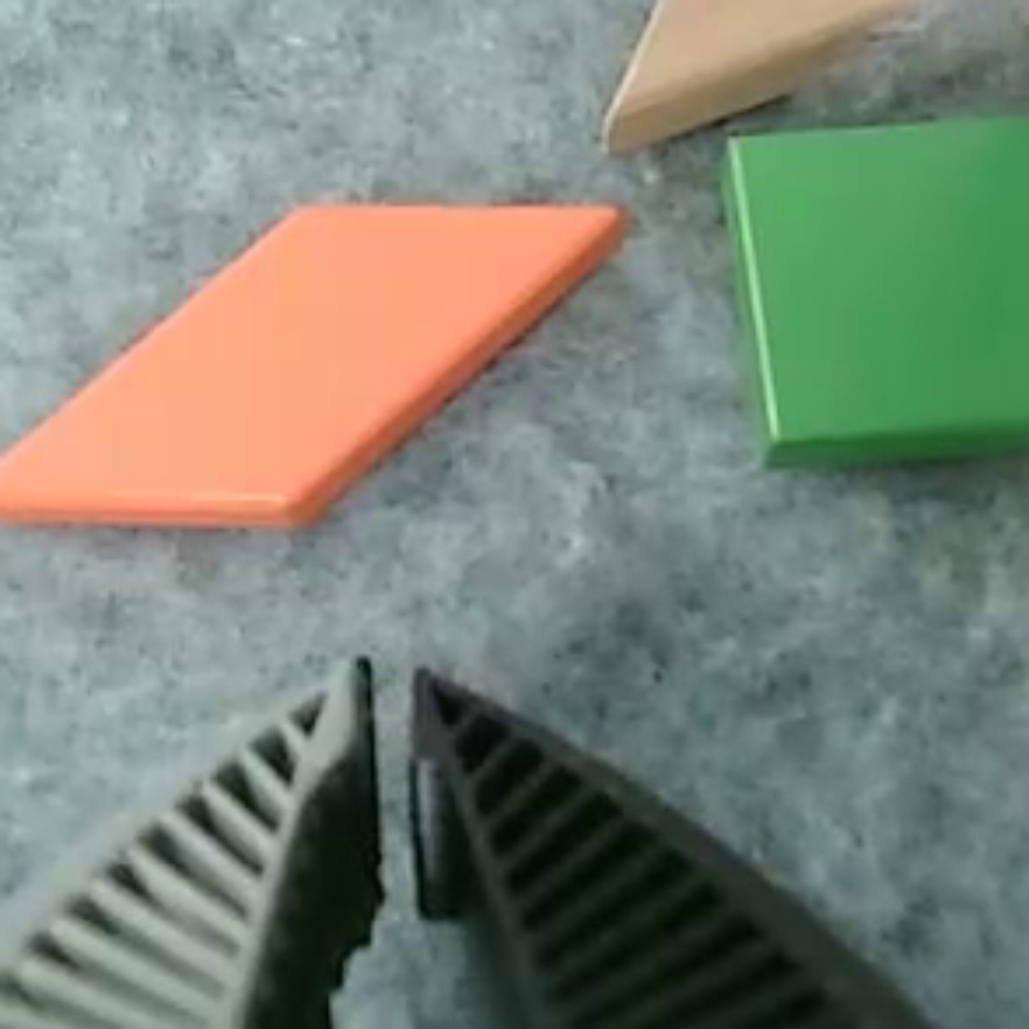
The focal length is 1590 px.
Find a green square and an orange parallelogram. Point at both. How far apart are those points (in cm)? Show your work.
Green square: pixel (922, 285), depth: about 15.4 cm
Orange parallelogram: pixel (302, 358), depth: about 15.7 cm
Gap across the image: about 6.1 cm
Depth gap = 15.7 - 15.4 = 0.3 cm
Total distance = sqrt(gap across the image^2 + depth gap^2) = sqrt(6.1^2 + 0.3^2) = 6.1 cm
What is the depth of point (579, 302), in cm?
16.4
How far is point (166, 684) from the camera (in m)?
0.15
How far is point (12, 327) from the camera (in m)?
0.17
